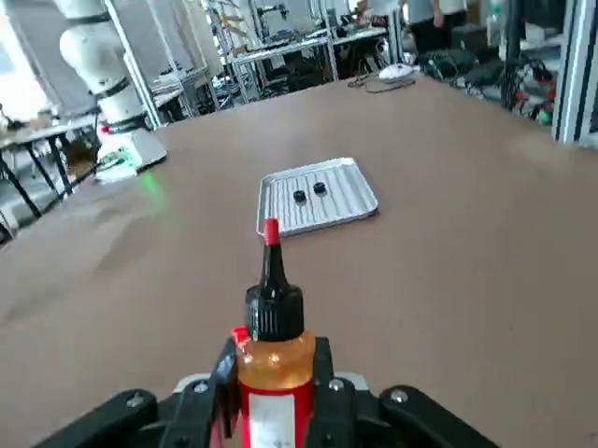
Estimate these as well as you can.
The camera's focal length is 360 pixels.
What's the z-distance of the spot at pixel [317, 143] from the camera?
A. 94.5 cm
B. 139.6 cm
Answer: A
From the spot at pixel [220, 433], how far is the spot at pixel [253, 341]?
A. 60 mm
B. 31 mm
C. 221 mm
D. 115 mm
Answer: B
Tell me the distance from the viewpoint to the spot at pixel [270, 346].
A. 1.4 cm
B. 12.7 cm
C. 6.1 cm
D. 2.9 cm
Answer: B
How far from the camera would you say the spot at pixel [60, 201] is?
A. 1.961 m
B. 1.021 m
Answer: B
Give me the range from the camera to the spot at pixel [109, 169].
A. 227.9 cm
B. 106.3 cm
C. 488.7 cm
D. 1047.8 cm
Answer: B
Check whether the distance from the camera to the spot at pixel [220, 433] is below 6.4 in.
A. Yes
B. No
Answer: A
